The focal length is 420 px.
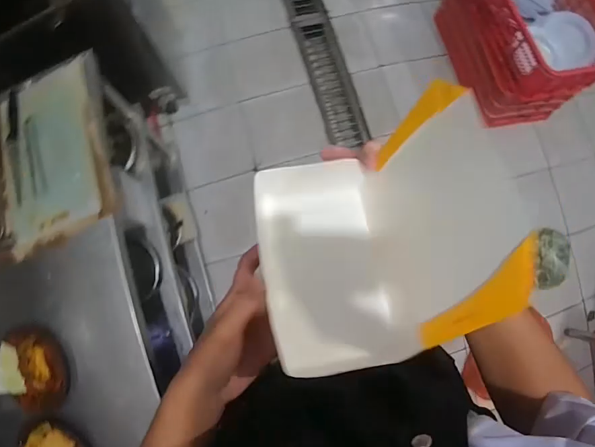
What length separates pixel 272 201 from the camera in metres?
0.449

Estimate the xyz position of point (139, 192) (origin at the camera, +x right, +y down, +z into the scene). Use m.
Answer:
(-0.427, -0.088, 1.062)

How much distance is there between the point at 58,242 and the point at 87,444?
1.322 feet

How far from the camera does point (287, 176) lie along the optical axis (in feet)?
1.495

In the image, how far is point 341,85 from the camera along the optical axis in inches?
67.28

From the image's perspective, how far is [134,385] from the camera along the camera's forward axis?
68.4 centimetres

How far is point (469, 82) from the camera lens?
154.0cm

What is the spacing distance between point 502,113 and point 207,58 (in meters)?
1.220

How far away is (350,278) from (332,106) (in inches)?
57.96

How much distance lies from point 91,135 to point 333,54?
121.4 centimetres

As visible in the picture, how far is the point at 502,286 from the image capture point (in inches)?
9.92

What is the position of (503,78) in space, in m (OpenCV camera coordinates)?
(0.740, -0.538, 1.304)

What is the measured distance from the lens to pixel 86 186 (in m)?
0.728

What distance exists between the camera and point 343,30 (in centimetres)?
166.7

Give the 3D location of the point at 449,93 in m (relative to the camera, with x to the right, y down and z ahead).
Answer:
(0.120, -0.105, 0.304)

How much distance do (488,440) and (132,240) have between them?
995 millimetres

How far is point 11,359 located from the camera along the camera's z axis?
0.653 m

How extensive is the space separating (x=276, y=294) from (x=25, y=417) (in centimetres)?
70.1
